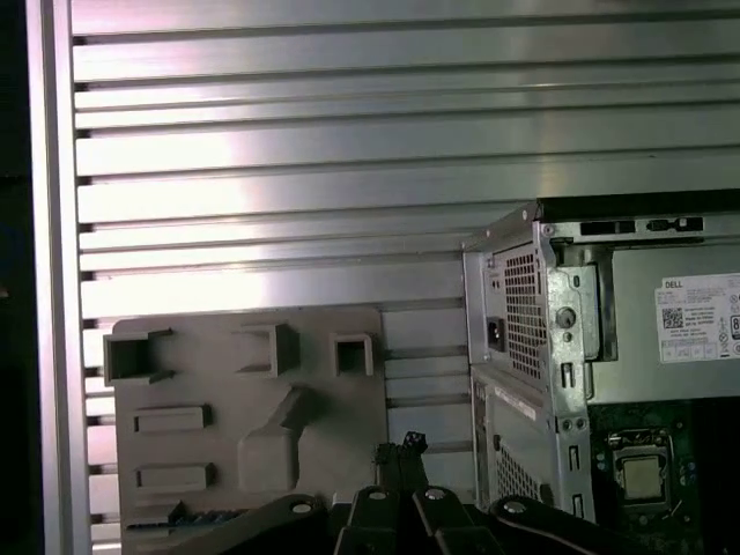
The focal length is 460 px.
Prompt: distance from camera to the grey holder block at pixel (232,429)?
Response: 0.367 meters

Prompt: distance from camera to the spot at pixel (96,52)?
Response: 0.383 meters

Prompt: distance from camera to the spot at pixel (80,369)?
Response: 0.373 meters

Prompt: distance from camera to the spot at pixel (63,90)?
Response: 0.380 meters

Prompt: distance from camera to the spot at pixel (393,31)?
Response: 0.387 meters

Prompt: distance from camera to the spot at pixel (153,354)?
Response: 0.368 meters

